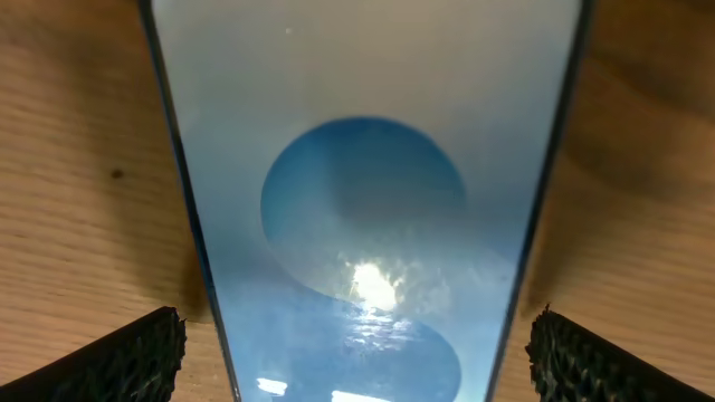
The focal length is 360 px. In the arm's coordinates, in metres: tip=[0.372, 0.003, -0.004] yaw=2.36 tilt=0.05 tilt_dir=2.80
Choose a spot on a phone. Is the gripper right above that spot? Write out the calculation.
Phone: at (365, 112)
Going straight down, the gripper lands at: (356, 329)
Error right in the picture ≈ 0.002 m
Error up in the picture ≈ 0.057 m
Picture right, in the arm's axes = (cos(yaw), sin(yaw)) = (cos(2.36), sin(2.36)) = (-0.710, 0.704)
Picture up, in the arm's axes = (-sin(yaw), cos(yaw)) = (-0.704, -0.710)
Move = error right × picture right + error up × picture up = 0.002 × (-0.710, 0.704) + 0.057 × (-0.704, -0.710) = (-0.042, -0.039) m
Goal = tip + move = (0.372, 0.003) + (-0.042, -0.039) = (0.330, -0.036) m
Length of the move = √((-0.042)² + (-0.039)²) = 0.057 m
Lined up (within 0.02 m)? 0.057 ≥ 0.02, so no
